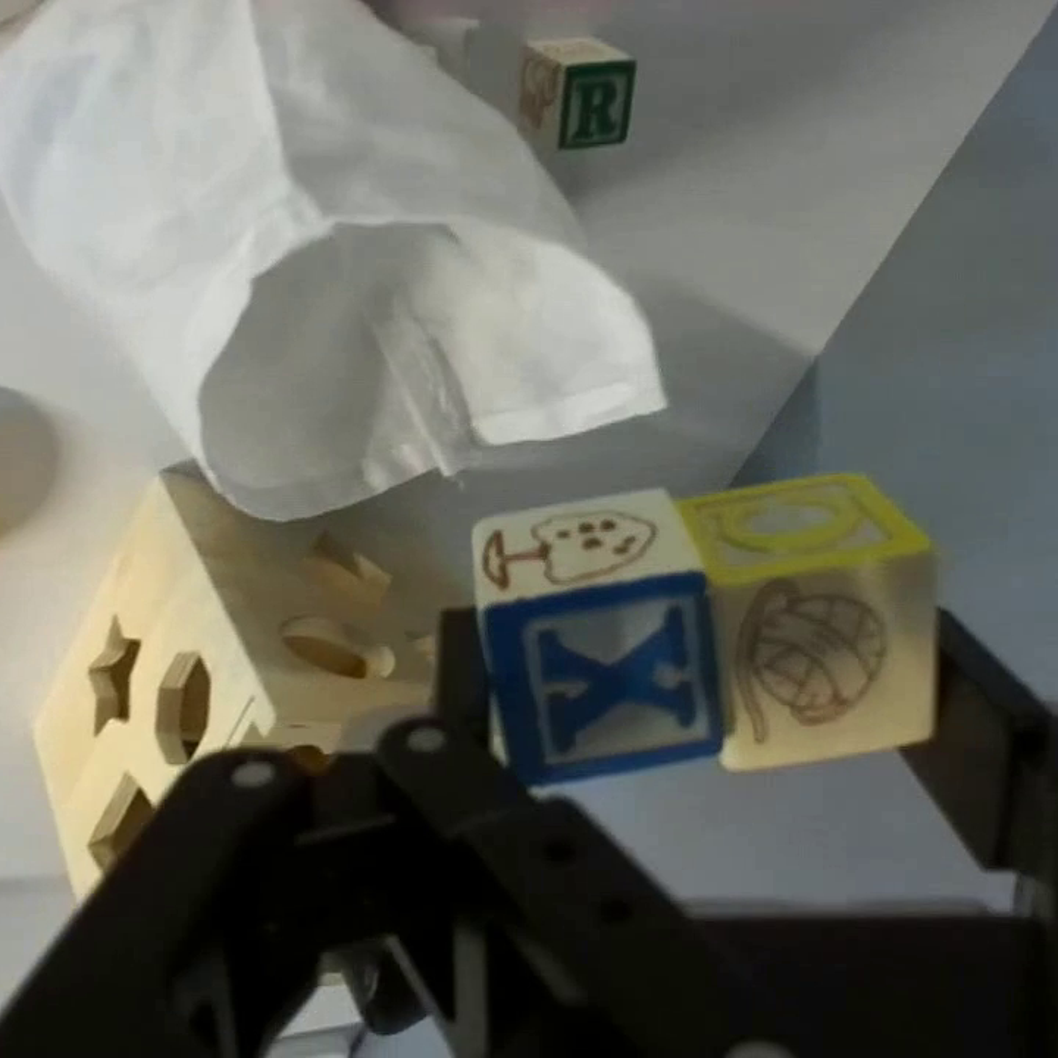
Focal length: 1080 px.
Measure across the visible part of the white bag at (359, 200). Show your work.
Physical size: about 10.1 cm
Opposite edges: (142, 372), (483, 104)
Size in pixels = sqrt((483 - 142)^2 + (372 - 104)^2) = 434 px
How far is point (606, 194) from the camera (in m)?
0.447
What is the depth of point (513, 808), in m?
0.103
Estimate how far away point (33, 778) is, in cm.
48.7
